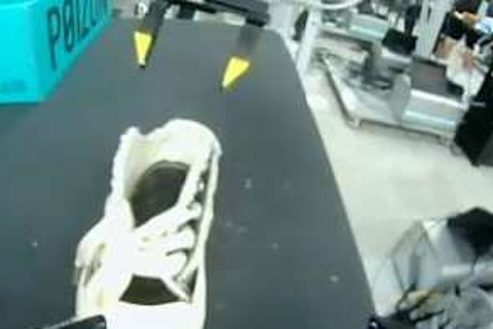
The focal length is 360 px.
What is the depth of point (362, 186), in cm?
162.1
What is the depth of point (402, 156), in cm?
189.2
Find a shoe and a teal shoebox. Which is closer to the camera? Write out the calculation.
Shoe: at (151, 240), depth ≈ 23.4 cm
Teal shoebox: at (7, 29), depth ≈ 36.6 cm
Depths: 23.4 < 36.6
Closer to the camera: shoe
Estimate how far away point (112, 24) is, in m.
0.707
